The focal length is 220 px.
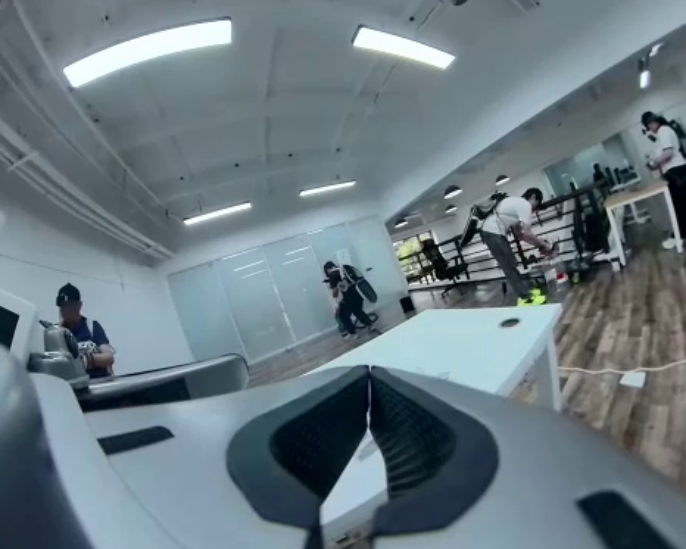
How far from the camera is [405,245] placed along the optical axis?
5568 mm

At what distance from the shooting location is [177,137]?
2574 mm

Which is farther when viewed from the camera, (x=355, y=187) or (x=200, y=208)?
(x=355, y=187)

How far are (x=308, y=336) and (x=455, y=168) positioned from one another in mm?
4418

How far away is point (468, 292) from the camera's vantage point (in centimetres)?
348.8

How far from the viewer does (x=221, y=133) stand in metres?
2.88

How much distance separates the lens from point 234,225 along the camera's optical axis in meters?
4.74

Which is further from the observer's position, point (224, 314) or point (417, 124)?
point (224, 314)

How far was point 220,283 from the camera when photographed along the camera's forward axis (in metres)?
4.54

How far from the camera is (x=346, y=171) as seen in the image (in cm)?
506.8

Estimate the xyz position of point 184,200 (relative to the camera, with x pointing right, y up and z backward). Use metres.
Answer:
(-3.191, 1.413, -3.896)

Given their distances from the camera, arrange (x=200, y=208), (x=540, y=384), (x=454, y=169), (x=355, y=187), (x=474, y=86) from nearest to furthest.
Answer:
(x=540, y=384)
(x=474, y=86)
(x=454, y=169)
(x=200, y=208)
(x=355, y=187)

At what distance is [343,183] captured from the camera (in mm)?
4146

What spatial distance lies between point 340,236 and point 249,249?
2.13 metres

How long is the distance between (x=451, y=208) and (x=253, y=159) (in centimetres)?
462.3

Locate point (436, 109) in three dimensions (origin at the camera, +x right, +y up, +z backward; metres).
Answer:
(1.521, 2.794, -2.989)

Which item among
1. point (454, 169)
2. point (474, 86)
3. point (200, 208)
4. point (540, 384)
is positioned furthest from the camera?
point (200, 208)

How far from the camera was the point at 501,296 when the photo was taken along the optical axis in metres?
2.57

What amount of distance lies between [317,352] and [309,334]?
1227mm

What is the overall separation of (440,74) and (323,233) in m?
4.01

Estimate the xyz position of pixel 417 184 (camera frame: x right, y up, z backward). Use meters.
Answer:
(1.489, 1.830, -4.137)

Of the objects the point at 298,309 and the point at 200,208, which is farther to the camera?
the point at 298,309

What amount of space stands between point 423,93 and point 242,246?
15.469 feet
